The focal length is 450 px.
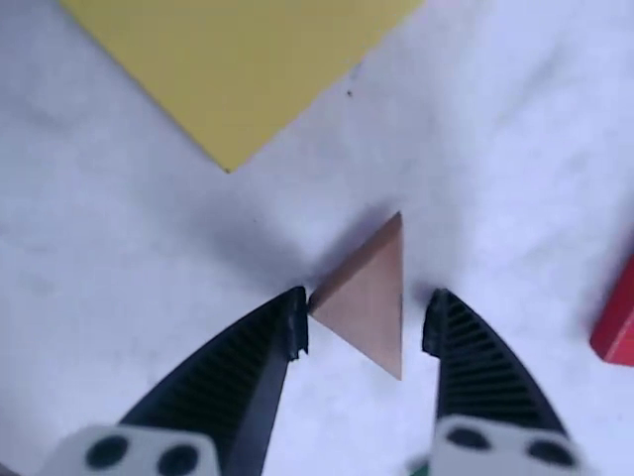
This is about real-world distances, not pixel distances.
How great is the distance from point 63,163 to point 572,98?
0.381 ft

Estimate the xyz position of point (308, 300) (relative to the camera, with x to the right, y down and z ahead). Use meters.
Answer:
(-0.005, 0.017, 0.120)

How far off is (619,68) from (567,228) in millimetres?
37

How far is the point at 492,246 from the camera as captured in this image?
0.112m

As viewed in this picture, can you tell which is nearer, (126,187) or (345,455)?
(126,187)

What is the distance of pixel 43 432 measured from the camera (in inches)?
5.94

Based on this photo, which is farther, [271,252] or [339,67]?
[271,252]

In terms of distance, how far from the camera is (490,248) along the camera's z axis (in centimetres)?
11.3

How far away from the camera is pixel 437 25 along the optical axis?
3.57 inches

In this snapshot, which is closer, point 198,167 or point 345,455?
point 198,167

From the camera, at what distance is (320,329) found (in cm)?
12.6

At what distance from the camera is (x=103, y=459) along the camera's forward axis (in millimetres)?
70

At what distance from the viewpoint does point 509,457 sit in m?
0.069

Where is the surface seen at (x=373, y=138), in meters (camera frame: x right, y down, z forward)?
(0.011, -0.023, 0.101)

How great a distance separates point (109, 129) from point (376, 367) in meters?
0.095

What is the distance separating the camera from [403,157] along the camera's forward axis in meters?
0.103

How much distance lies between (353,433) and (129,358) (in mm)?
73
